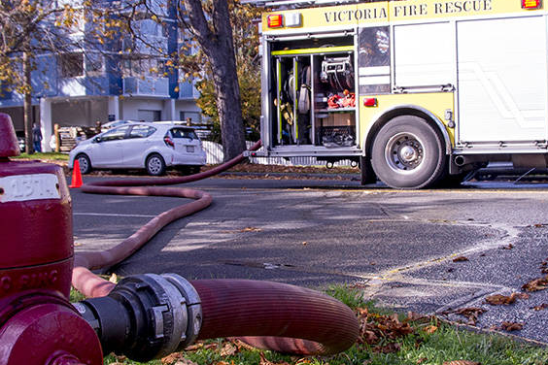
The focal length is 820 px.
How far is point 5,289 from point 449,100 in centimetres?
1241

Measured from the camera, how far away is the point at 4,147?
187 cm

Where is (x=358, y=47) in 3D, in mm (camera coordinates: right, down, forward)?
(1469, -2368, 14237)

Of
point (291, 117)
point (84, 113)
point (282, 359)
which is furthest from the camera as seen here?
point (84, 113)

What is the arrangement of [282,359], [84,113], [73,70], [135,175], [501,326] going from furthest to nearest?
[84,113] → [73,70] → [135,175] → [501,326] → [282,359]

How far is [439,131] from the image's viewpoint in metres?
13.7

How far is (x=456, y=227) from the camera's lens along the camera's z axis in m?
8.24

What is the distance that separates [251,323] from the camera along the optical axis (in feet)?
8.76

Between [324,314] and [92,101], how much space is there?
52.0 m

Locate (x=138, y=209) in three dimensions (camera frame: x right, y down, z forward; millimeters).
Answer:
(-1800, 349, 11147)

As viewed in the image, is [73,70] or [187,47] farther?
[73,70]

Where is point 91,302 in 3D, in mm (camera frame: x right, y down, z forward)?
(-452, 298, 2102)

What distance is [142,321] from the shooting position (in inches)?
83.9

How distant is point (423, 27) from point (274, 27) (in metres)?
2.76

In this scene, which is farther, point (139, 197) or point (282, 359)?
point (139, 197)

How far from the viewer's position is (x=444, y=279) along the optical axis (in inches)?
228

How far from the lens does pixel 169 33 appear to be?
37235mm

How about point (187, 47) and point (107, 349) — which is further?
point (187, 47)

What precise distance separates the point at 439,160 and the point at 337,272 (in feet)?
25.7

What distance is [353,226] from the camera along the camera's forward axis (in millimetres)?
8658

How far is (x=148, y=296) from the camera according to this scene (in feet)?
7.19

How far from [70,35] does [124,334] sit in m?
38.4

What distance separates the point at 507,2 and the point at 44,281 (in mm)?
12372
